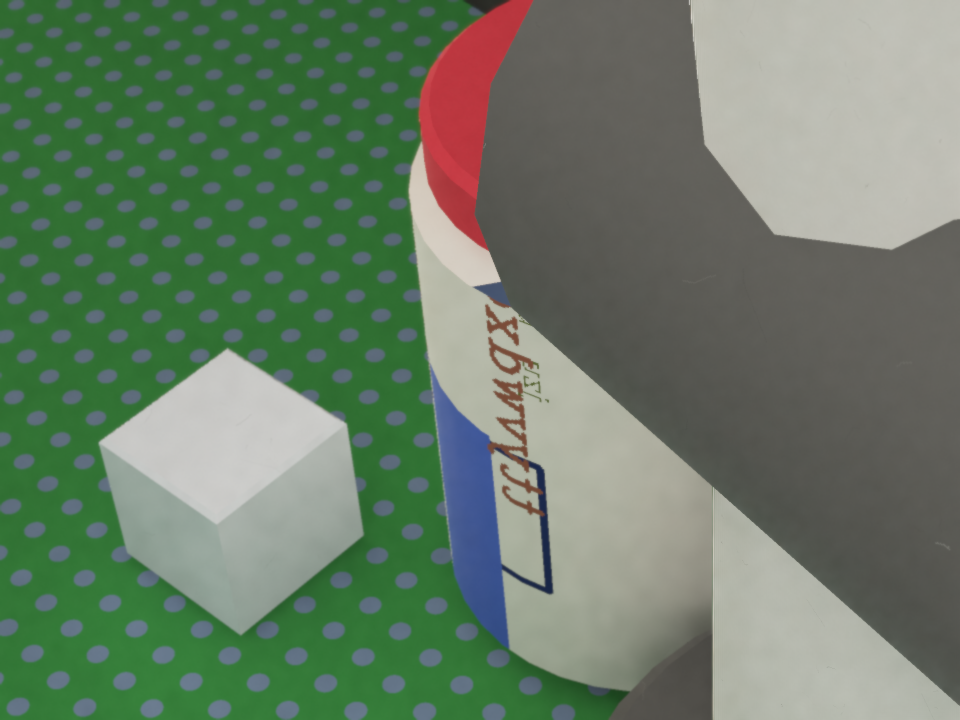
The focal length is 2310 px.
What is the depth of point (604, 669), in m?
0.474
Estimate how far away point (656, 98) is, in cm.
29.9
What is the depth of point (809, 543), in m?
0.298
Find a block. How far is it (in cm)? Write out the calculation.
Pixel: (234, 489)
Edges: (162, 396), (309, 577)
Apparent span = √((309 − 162)² + (577 − 396)²) = 233 px
True span ≈ 5.1 cm
Distance from the camera = focal length × true span / apparent span = 2310 × 5.1 / 233 = 50.6 cm
